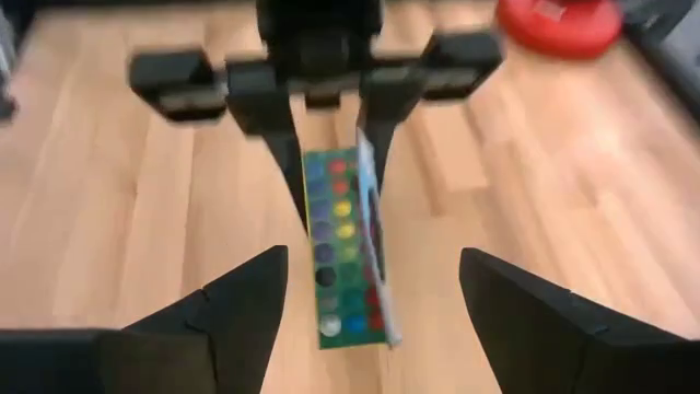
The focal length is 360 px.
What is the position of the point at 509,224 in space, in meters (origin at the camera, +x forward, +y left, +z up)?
(0.310, -0.143, -0.022)

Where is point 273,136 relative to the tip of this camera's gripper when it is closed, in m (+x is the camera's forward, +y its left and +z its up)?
(0.066, 0.047, 0.050)

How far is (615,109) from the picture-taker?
38.8 centimetres

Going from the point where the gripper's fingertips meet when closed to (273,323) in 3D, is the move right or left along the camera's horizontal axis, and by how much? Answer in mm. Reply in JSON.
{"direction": "left", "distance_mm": 29}

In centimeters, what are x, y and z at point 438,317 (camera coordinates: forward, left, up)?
(26.8, -6.9, -9.0)

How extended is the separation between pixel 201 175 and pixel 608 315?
31.8 centimetres

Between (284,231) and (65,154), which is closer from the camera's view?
(284,231)

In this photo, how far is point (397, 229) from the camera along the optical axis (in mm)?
304

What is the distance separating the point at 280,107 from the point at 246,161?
0.176 metres

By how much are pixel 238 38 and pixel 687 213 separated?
0.499 meters

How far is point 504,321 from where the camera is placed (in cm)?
8.1

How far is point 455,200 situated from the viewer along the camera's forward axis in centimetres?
32.0

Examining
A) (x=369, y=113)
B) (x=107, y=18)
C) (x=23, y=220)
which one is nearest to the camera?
(x=369, y=113)

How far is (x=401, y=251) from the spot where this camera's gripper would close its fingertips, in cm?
19.0

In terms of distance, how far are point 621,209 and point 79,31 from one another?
616 millimetres

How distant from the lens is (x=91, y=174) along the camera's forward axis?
318 millimetres

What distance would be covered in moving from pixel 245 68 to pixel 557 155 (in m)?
0.318

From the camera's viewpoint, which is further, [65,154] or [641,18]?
[641,18]

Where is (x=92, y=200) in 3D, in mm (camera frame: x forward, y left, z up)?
(305, 222, -1)

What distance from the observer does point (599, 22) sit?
424 mm

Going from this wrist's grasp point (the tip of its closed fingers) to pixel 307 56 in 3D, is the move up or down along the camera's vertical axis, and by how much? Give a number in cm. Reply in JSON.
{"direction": "up", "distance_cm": 8.9}

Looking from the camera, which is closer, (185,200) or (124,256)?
(124,256)

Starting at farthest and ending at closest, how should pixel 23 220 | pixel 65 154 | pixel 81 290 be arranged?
pixel 65 154 > pixel 23 220 > pixel 81 290

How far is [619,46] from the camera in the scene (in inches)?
17.52

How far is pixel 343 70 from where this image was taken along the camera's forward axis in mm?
183

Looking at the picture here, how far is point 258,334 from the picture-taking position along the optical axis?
0.263ft

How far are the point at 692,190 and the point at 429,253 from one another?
0.896 feet
